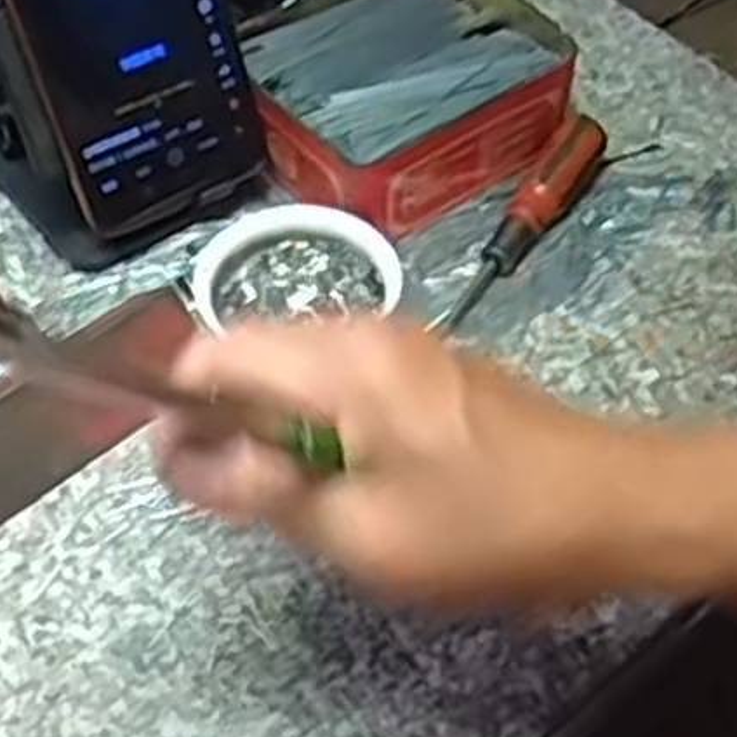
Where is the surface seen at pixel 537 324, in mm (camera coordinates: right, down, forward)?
(65, -17, 486)

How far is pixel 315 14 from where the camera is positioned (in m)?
0.528

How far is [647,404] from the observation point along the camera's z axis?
1.517ft

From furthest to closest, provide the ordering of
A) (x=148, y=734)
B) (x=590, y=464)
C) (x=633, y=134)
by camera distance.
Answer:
(x=633, y=134), (x=148, y=734), (x=590, y=464)

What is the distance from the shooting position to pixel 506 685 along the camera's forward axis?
0.395 m

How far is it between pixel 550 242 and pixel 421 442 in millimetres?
235

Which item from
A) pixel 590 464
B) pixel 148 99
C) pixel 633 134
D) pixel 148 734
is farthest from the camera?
pixel 633 134

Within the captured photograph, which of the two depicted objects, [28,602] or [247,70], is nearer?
[28,602]

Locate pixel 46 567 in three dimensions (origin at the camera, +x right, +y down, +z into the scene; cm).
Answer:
(-10.4, 6.4, 42.3)

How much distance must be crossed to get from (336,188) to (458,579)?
0.232 m

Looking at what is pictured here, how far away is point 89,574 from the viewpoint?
42.0 cm

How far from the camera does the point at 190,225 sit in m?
0.509

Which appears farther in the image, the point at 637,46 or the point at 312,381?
the point at 637,46

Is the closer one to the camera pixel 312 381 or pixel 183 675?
pixel 312 381

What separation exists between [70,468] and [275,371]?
0.166 metres

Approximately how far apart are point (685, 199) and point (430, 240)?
0.368 ft

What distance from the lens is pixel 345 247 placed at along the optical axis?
1.588 ft

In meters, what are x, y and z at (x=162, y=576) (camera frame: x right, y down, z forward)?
(-0.066, 0.067, 0.420)

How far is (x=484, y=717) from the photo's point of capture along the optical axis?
0.389 metres

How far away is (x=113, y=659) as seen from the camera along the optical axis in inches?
15.83

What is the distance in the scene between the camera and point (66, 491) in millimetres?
441

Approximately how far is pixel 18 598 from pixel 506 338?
195 millimetres

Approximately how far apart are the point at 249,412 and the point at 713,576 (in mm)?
117
